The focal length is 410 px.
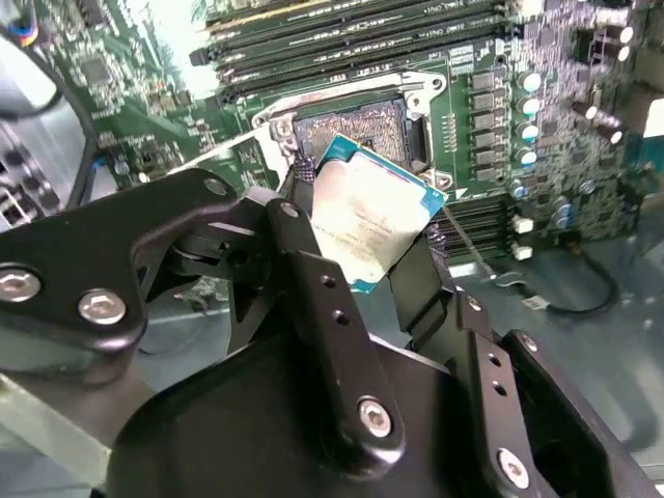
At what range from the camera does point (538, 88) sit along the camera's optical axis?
0.209 metres

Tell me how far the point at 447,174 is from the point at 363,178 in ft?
0.374

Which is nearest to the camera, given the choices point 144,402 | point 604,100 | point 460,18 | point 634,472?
point 144,402

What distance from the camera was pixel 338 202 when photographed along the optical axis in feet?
0.466

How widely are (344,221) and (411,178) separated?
2.7cm

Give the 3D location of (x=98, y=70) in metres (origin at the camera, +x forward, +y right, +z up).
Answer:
(0.208, -0.119, 0.090)

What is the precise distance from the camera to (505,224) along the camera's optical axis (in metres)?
0.248

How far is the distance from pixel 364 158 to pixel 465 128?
0.111m

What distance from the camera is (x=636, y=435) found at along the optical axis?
0.168 m

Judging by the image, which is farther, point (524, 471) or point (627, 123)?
point (627, 123)

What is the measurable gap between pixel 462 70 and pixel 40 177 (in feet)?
0.850

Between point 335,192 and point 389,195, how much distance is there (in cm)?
1.8

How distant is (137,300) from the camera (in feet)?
0.212

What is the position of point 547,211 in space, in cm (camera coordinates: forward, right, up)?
(25.0, 13.2, 2.2)

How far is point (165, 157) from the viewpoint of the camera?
23.4 cm

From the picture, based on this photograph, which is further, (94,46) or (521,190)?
(521,190)

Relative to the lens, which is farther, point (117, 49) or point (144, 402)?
point (117, 49)

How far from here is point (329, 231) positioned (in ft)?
0.487

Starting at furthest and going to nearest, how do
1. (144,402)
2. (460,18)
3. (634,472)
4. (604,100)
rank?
(604,100) > (460,18) > (634,472) > (144,402)

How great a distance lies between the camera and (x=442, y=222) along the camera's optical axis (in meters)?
0.253

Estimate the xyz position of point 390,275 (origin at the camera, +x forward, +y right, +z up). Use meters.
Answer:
(0.160, 0.023, -0.011)

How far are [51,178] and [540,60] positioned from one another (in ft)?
0.952

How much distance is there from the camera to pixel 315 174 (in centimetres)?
13.9
